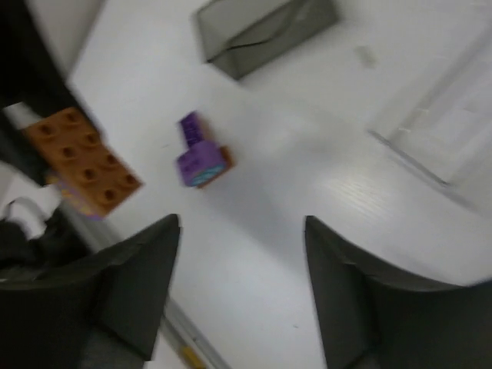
Relative to my gripper, is the orange-brown brick near (64, 137) on the left or the right?
Left
In the approach direction, what's the distance between the fingertips and the orange-brown brick near (64, 137)? Round it.
2 inches
Looking at this frame, should the TCP go left to align with the purple studded brick near (204, 155)? (Y/N)
Y
Is the purple studded brick near (204, 155) still farther away than 16 inches along the line the tool tip is pointing? (Y/N)
N
